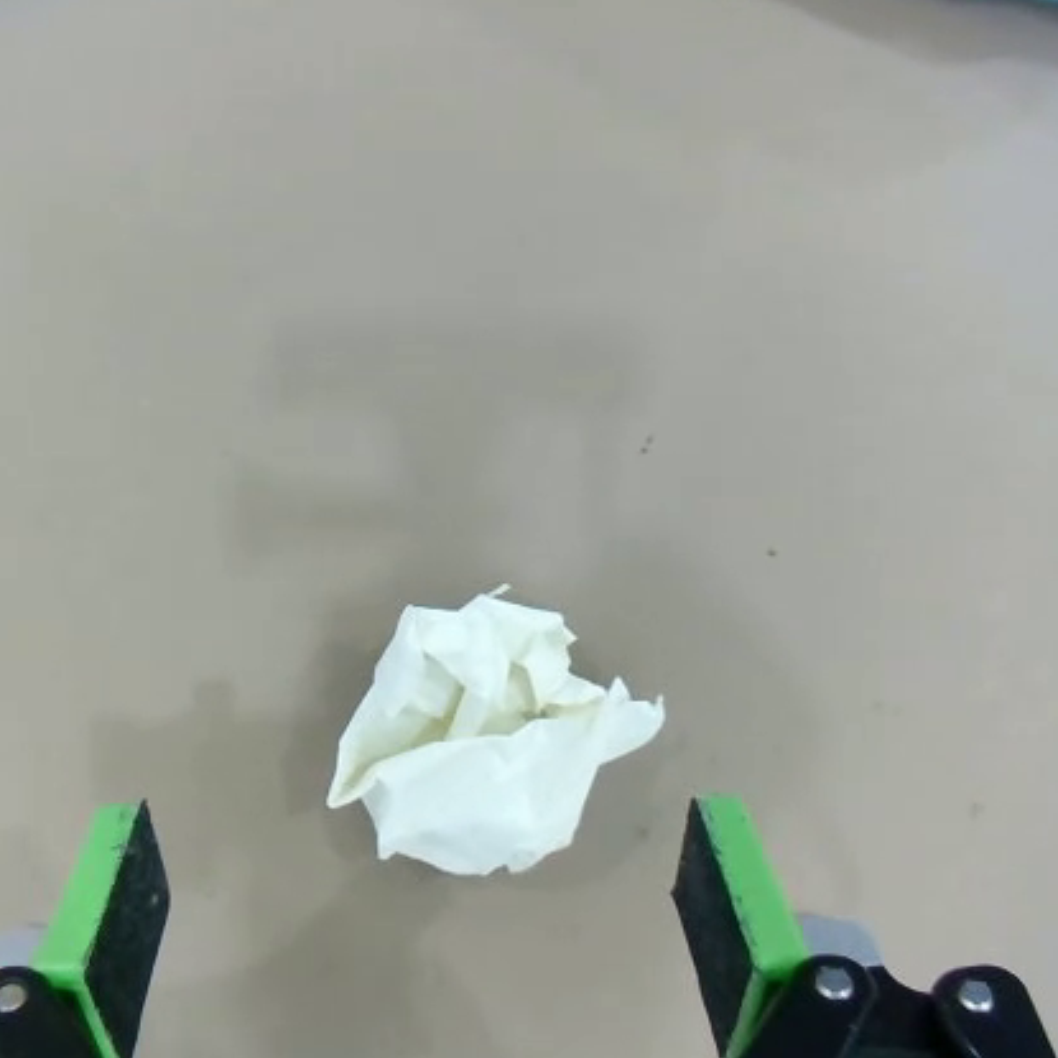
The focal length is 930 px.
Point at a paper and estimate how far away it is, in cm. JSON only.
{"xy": [478, 743], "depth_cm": 17.4}
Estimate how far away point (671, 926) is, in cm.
20.3
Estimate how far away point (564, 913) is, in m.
0.203
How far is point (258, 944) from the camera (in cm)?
20.4
